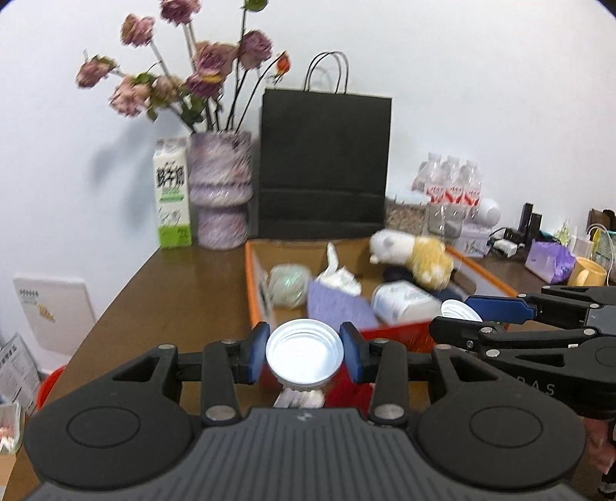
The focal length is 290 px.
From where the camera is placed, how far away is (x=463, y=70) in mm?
561

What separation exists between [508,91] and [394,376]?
925 mm

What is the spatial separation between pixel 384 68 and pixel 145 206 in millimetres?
680

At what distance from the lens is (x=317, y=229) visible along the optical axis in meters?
0.58

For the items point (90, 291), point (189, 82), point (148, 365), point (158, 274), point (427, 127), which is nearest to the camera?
point (148, 365)

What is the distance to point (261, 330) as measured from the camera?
12.8cm

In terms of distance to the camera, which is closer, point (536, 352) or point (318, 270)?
point (536, 352)

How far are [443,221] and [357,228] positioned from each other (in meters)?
0.21

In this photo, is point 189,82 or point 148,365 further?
point 189,82

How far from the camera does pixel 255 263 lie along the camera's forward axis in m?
0.39

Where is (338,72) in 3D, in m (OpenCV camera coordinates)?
(0.075, -0.427, 0.560)

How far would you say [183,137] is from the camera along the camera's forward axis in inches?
21.21

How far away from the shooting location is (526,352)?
0.10m

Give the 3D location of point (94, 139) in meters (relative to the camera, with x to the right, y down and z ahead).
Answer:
(-0.551, -0.310, 0.555)

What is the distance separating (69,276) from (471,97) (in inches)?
51.23

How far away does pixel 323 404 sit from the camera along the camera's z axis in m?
0.23

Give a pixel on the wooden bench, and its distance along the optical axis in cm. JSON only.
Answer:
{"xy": [185, 293], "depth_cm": 42.1}

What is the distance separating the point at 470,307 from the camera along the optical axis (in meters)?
0.19
